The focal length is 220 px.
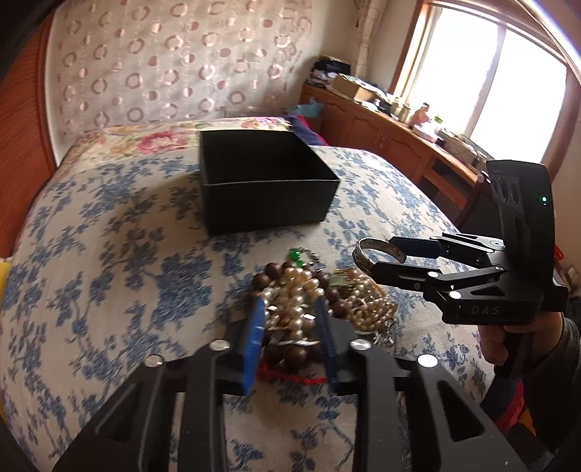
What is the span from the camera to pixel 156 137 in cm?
90.3

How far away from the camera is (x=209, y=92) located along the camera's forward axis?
5.019ft

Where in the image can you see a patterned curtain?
(174, 65)

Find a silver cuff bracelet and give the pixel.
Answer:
(378, 251)

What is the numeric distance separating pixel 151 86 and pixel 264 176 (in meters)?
1.898

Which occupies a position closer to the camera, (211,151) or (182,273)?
(182,273)

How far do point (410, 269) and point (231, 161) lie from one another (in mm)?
241

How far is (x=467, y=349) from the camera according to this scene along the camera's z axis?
0.170 meters

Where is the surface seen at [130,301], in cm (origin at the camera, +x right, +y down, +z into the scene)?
(-12.5, 4.2, 13.9)

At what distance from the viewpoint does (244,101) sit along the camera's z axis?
1.725 meters

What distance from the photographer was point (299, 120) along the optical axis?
133.7 cm

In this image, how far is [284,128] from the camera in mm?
1229

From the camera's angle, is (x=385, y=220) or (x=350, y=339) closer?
(x=350, y=339)

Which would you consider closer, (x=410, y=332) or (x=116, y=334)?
(x=116, y=334)

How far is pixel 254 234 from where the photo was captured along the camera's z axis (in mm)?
215

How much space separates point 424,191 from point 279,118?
3.666 ft

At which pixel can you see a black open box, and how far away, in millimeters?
(267, 182), 177 millimeters

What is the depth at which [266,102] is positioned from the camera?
181.0 centimetres

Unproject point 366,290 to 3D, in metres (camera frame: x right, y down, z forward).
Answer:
(0.065, 0.036, 0.180)

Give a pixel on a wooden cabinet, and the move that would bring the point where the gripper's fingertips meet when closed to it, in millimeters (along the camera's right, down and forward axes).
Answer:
(381, 138), offset (635, -789, 1196)

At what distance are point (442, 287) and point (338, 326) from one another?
8.8 centimetres
